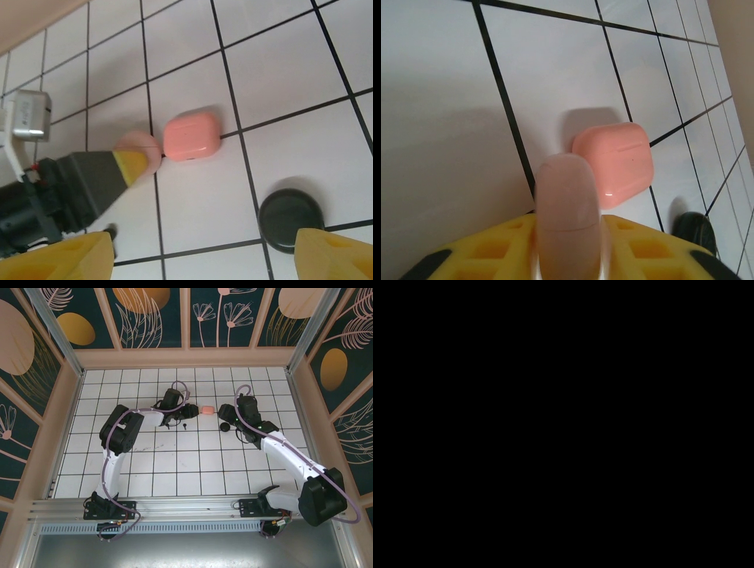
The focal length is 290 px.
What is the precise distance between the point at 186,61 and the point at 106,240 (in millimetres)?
276

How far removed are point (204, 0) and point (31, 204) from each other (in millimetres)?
290

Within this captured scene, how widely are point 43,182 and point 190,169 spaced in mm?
131

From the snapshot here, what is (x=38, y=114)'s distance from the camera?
248 millimetres

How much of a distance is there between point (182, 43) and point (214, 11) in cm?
5.2

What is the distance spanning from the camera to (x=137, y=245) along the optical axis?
29.4 centimetres

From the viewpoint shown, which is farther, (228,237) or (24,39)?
(24,39)

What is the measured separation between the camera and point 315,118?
0.246 metres

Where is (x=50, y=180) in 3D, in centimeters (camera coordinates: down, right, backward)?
(3.2, -10.7, -23.1)

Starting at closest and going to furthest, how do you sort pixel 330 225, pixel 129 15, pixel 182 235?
1. pixel 330 225
2. pixel 182 235
3. pixel 129 15

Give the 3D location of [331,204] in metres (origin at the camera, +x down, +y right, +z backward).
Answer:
(0.050, 0.113, -0.220)

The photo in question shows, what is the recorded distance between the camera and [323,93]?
0.815 ft

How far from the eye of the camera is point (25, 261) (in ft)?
0.238

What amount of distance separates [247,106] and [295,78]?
0.165ft

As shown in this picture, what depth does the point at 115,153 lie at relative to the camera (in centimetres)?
25.5

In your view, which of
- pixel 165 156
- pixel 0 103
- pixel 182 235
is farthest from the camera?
pixel 0 103

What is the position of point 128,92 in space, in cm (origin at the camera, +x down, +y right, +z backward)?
(-5.9, -7.3, -36.6)

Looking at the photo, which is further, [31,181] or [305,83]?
[305,83]

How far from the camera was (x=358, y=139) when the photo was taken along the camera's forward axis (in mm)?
225

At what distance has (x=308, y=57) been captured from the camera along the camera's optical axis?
26.5 cm

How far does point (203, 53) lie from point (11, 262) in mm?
291

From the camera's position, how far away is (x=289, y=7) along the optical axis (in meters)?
0.290

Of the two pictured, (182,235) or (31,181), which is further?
(182,235)
